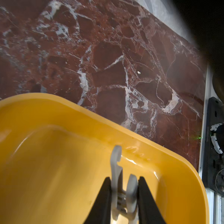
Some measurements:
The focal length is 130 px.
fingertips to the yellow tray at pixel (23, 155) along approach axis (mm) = 48
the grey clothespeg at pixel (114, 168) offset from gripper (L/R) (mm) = left 7
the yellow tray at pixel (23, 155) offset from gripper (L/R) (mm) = left 119
